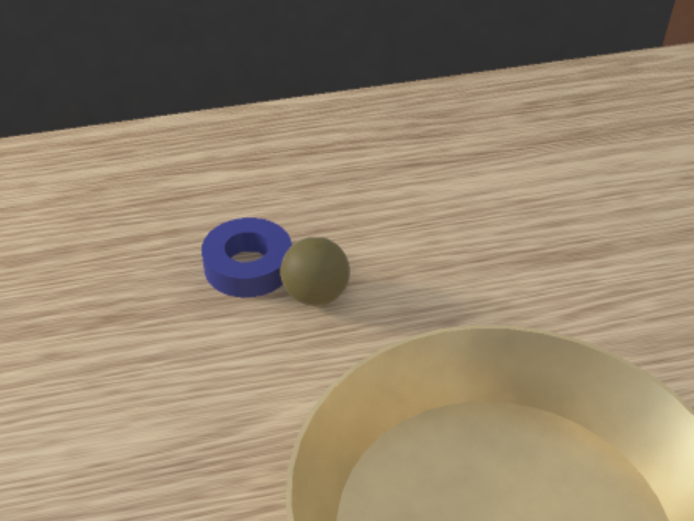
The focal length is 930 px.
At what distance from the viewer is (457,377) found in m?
0.577

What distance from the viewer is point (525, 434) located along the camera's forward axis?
0.564 m

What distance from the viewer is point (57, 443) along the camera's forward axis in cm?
55.8

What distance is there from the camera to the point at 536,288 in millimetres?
662

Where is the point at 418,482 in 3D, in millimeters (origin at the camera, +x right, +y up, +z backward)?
(41, -129, -537)

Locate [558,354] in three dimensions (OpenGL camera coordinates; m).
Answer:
(0.128, -0.057, -0.569)

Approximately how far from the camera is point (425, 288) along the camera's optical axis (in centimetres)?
66.1

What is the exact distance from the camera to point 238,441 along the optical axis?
56.1cm

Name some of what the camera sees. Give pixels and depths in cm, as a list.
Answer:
- ball [314,271]: 61.4 cm

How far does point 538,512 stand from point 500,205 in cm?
27.5

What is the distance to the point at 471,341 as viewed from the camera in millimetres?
573

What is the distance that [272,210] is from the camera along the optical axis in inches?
28.45

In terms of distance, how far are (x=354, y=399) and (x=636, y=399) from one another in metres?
0.164
